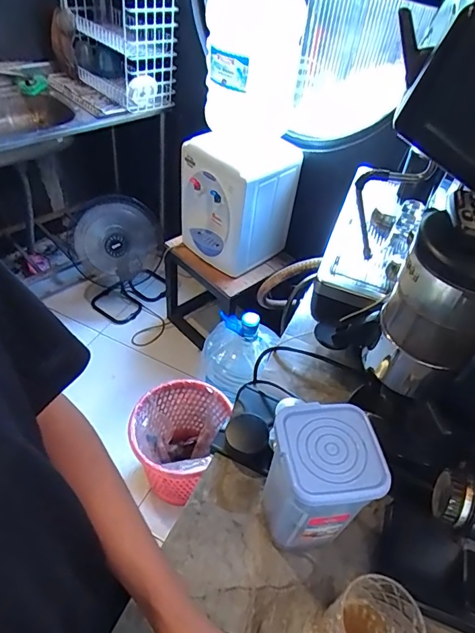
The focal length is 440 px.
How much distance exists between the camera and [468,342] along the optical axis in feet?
1.652

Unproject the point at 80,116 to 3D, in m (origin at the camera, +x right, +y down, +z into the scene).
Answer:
(-0.580, -0.739, 1.610)

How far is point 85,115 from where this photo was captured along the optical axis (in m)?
1.638

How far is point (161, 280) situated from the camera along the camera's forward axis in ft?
7.165

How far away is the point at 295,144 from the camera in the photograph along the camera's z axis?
1449mm

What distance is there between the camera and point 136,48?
152.4 cm

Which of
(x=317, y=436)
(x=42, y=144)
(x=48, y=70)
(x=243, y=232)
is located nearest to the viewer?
(x=317, y=436)

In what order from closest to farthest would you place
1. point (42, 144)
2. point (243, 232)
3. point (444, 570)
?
point (444, 570)
point (243, 232)
point (42, 144)

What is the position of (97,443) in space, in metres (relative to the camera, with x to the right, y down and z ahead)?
(-0.144, 0.130, 0.447)

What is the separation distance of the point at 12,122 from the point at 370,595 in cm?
198.3

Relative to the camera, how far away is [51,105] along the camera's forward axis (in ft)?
5.810

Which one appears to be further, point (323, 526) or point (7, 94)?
point (7, 94)

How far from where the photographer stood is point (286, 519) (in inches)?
19.20

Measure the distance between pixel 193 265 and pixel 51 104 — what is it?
896 millimetres

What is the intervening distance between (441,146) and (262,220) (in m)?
1.092

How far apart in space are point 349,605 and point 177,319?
5.244 feet

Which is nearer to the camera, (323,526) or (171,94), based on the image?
(323,526)

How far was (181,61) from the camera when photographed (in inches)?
62.35

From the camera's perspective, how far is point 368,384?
70.7 centimetres

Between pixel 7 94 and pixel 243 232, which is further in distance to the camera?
pixel 7 94

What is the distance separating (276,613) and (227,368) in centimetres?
96.0

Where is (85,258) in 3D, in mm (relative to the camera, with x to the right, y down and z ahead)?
(-667, -256, 1916)

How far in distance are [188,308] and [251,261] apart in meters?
0.533
